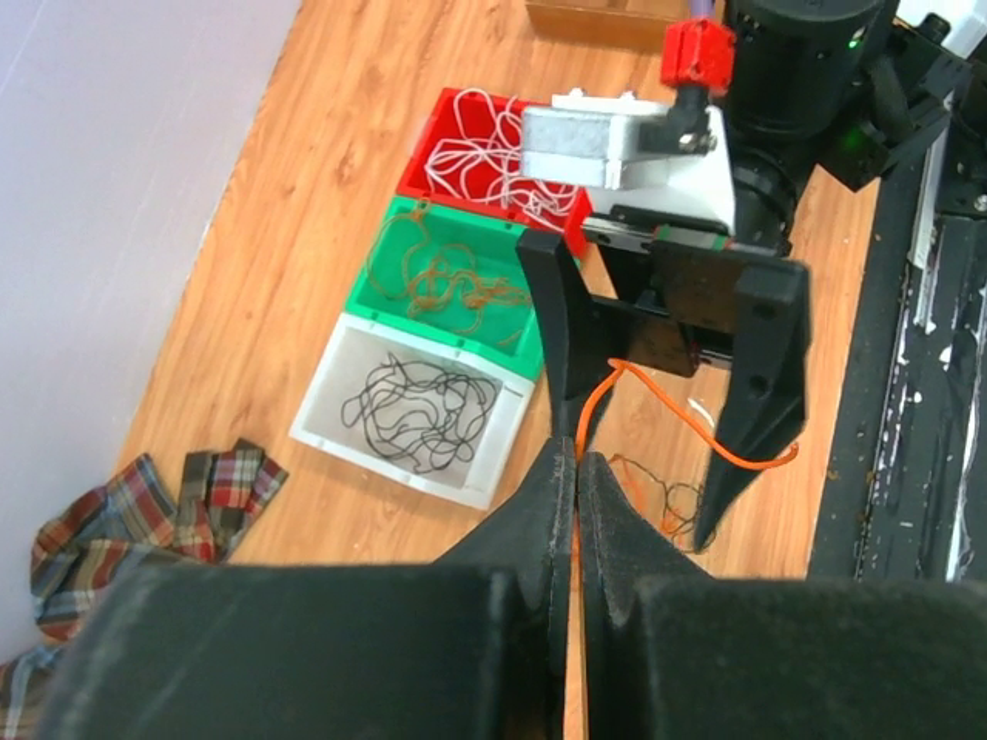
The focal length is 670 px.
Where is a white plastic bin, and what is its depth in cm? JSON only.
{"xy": [364, 343], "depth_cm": 61.2}
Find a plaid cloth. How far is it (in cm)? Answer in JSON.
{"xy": [119, 531], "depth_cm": 67.1}
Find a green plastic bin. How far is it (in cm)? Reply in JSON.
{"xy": [373, 293], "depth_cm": 61.8}
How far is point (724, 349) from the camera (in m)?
0.308
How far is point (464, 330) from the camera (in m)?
0.652
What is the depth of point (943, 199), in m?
0.586
